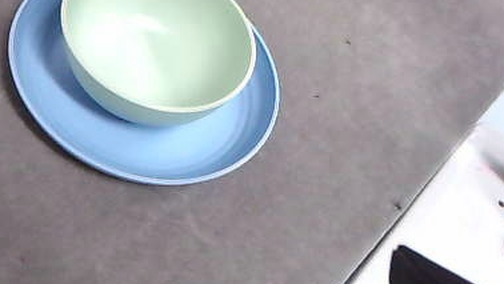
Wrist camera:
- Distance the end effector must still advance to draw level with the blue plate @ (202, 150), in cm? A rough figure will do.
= 29
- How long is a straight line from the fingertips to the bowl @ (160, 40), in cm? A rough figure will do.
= 36
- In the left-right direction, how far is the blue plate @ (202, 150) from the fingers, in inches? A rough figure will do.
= 1 right
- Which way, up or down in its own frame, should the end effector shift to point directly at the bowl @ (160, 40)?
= down
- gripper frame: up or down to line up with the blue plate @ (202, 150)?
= down
